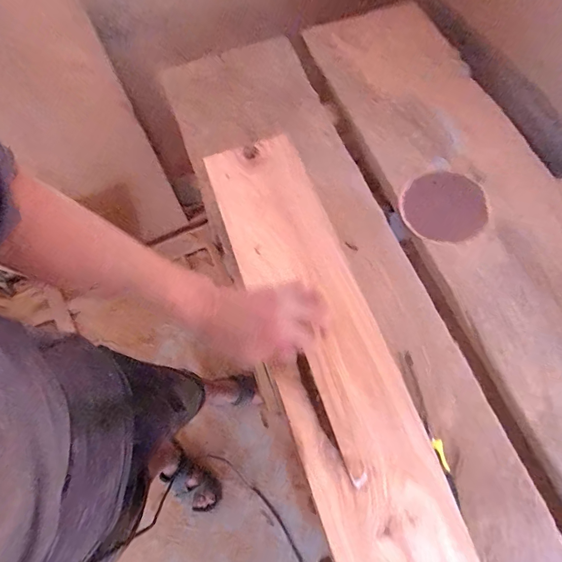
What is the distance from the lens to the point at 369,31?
88.8 cm

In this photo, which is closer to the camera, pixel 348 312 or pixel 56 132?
pixel 348 312

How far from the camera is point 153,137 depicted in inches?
47.01

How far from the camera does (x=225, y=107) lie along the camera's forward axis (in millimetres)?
842

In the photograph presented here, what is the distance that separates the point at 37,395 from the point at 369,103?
860 mm

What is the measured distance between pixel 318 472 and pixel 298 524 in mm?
836

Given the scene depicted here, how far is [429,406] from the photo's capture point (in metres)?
0.573

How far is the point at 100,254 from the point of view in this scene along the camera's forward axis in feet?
1.195

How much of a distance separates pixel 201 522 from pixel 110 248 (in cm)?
108.4

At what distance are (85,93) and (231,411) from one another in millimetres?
1053

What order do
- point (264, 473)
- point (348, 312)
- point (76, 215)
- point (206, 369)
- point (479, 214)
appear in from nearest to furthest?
point (76, 215)
point (348, 312)
point (479, 214)
point (264, 473)
point (206, 369)

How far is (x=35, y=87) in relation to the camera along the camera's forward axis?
0.956 meters

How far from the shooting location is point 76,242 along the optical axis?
354 mm

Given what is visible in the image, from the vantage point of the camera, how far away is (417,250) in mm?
687

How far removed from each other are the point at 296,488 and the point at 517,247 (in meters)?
0.903

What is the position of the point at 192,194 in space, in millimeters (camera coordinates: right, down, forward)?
(-333, -322, 1369)

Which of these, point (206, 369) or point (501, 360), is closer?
point (501, 360)

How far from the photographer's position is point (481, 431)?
1.832 feet

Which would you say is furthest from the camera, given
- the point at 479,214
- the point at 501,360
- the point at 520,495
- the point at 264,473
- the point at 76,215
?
the point at 264,473

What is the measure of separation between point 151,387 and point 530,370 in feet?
2.017

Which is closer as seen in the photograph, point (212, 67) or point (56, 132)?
point (212, 67)

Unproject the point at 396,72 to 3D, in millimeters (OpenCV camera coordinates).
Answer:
(278, -504, 884)

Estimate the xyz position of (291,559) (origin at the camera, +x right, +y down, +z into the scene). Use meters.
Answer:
(0.031, 0.810, 1.066)
